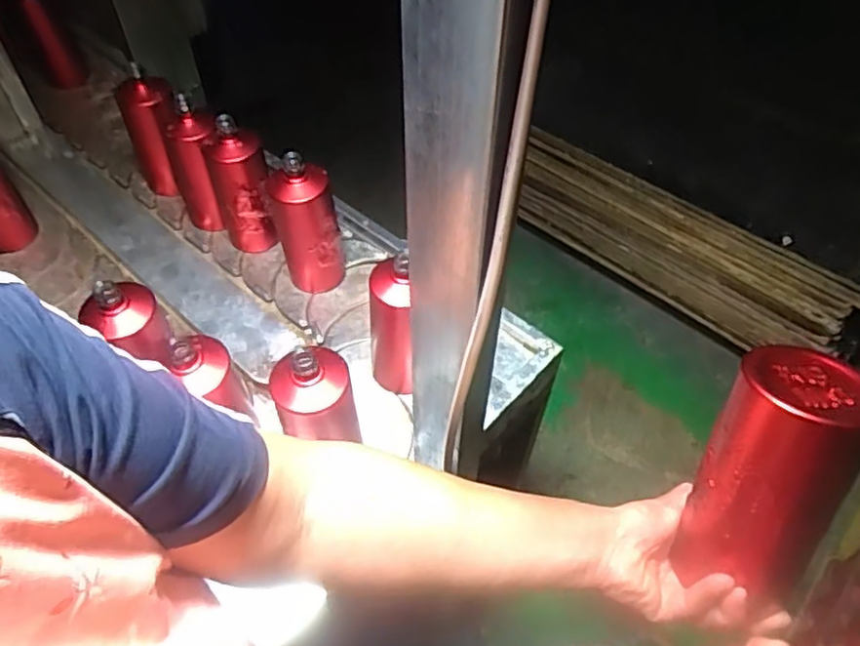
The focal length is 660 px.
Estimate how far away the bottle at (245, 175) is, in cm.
97.9
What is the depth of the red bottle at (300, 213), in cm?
92.9
